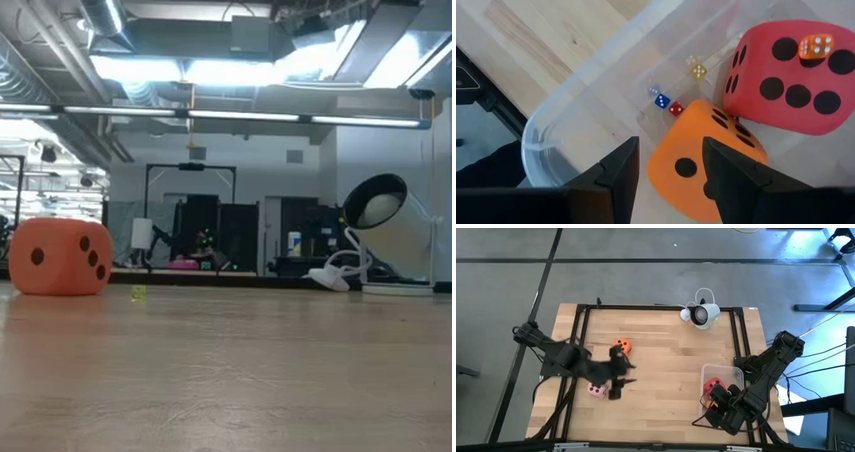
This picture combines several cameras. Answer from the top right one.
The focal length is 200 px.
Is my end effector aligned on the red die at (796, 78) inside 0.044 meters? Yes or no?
No.
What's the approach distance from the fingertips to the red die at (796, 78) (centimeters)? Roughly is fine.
5 centimeters.
